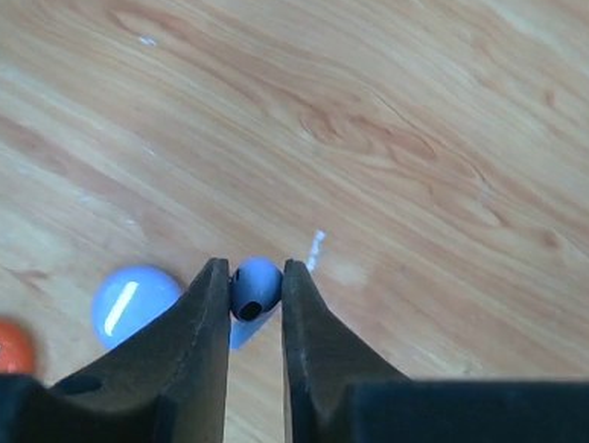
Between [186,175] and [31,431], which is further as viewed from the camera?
[186,175]

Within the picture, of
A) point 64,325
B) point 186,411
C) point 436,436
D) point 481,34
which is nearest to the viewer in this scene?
point 436,436

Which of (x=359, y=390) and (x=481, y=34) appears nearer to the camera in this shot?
(x=359, y=390)

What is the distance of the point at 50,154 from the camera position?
332mm

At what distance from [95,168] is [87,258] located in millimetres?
51

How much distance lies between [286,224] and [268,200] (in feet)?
0.056

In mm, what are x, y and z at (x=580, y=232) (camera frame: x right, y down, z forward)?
(165, 6, 343)

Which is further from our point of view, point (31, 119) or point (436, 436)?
point (31, 119)

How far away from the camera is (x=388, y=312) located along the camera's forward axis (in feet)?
1.097

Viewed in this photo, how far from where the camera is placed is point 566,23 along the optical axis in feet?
1.152

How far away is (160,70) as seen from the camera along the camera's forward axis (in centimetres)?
33.8

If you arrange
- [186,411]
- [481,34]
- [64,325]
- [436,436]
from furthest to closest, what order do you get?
[481,34] > [64,325] > [186,411] > [436,436]

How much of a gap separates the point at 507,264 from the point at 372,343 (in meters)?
0.090

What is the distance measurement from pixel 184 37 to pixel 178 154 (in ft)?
0.228

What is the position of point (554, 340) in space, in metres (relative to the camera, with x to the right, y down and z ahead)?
(0.147, 0.067, 0.338)

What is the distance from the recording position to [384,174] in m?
0.340

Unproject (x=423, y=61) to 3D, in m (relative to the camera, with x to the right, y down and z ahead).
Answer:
(0.076, -0.094, 0.345)

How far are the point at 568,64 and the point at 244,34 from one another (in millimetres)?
193

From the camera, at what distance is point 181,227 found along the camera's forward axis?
332 mm

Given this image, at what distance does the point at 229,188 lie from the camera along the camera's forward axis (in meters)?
0.335

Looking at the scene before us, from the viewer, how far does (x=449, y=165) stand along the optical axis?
0.342 m

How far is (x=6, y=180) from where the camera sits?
330mm

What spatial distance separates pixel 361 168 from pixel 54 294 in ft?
0.611
